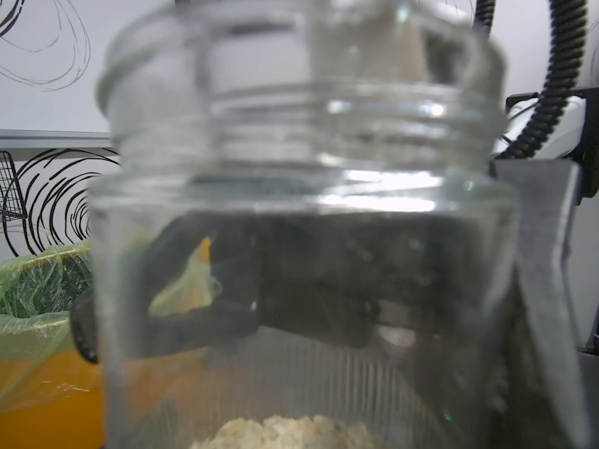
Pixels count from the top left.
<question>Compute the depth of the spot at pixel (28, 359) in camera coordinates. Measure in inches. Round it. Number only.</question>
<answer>9</answer>
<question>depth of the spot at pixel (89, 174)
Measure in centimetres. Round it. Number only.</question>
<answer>66</answer>
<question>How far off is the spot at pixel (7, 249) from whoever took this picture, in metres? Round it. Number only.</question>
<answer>0.54</answer>
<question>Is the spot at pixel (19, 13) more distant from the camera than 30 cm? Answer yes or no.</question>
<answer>yes</answer>
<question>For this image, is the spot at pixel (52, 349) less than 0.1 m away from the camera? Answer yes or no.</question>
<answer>no</answer>
